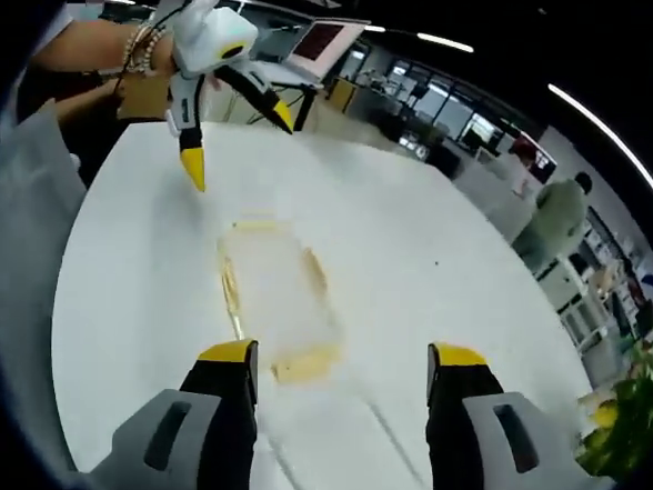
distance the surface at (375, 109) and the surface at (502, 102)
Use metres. 3.03 m
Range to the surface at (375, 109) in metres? 4.50 m
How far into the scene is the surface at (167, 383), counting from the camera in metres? 0.14 m
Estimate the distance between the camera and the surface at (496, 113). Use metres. 3.61 m
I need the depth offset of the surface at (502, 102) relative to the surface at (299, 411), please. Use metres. 3.24 m
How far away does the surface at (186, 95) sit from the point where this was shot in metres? 0.17 m
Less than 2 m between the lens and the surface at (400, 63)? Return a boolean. false
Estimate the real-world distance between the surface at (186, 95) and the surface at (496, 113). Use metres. 5.91 m
